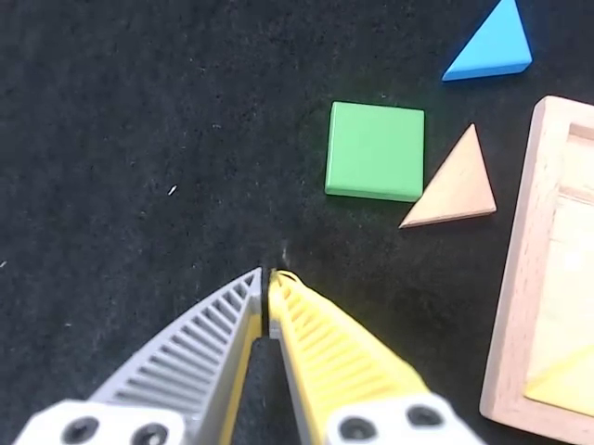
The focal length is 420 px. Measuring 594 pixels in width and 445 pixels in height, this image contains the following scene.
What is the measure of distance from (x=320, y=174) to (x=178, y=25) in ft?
0.290

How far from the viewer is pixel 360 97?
16.9cm

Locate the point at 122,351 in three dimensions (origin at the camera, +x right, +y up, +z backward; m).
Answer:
(-0.057, -0.047, -0.148)

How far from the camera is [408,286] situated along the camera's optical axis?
0.498ft

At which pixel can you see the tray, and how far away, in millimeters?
[534,279], 144 millimeters

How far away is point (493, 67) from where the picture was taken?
0.164m

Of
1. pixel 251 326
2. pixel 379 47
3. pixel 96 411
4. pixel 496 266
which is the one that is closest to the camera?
pixel 96 411

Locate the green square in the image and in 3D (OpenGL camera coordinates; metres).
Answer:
[376, 151], at (0.033, 0.024, -0.154)

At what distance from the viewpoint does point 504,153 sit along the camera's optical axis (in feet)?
0.535

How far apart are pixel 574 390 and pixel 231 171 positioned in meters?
0.141

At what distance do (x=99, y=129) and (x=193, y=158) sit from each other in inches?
1.57

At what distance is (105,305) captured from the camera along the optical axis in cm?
15.2

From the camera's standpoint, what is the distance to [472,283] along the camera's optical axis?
5.97 inches

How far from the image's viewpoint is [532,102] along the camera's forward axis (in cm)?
16.7

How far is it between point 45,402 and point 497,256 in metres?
0.167

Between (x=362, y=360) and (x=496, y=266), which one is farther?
(x=496, y=266)

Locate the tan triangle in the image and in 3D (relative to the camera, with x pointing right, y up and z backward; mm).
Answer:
[455,188], at (61, 10, -153)

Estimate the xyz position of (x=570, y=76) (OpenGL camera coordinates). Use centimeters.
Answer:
(11.4, 5.6, -16.9)

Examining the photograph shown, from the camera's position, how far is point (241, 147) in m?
0.165

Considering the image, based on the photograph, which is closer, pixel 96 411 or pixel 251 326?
pixel 96 411
